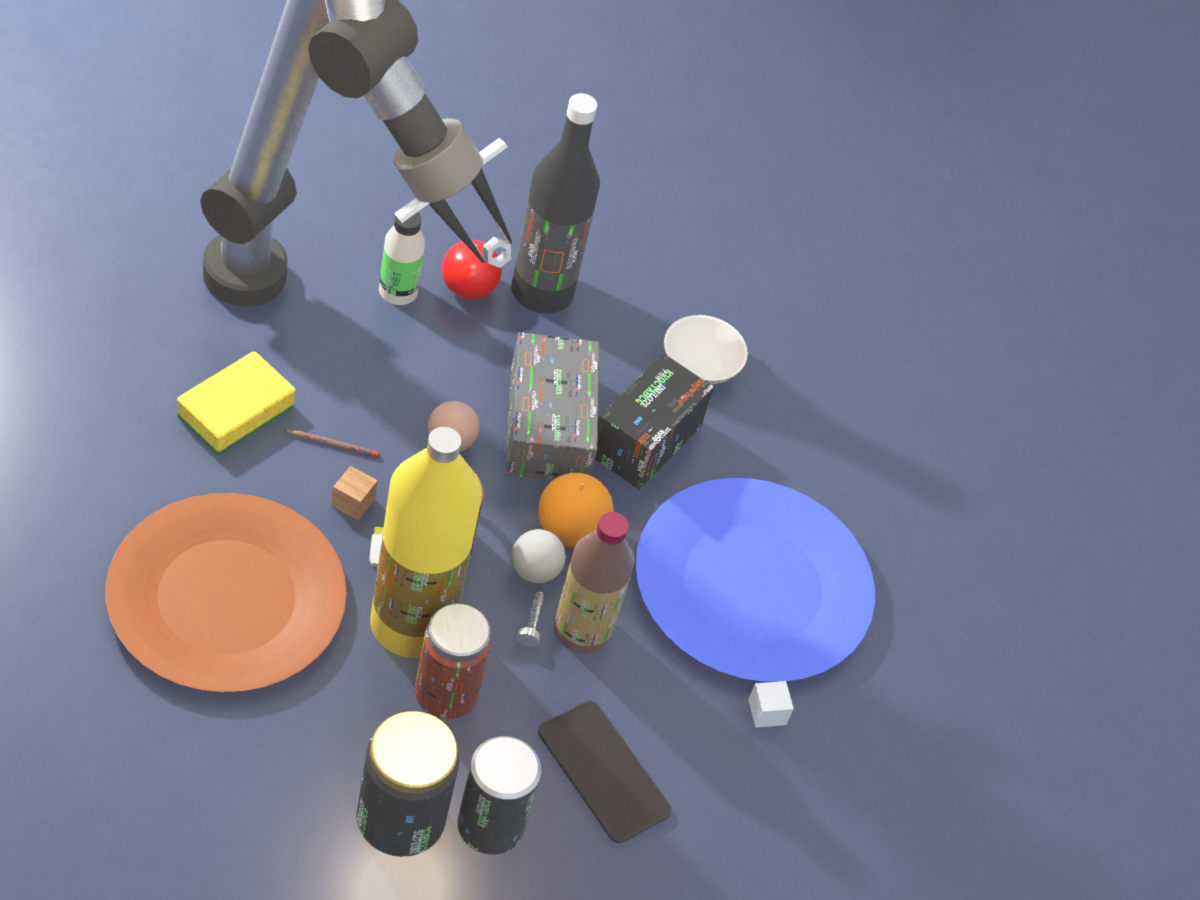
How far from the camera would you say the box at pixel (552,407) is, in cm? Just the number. 230
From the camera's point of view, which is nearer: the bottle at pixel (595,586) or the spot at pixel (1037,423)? bottle at pixel (595,586)
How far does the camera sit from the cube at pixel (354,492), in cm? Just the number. 222
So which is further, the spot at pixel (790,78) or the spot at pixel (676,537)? spot at pixel (790,78)
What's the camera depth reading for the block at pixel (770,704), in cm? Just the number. 215
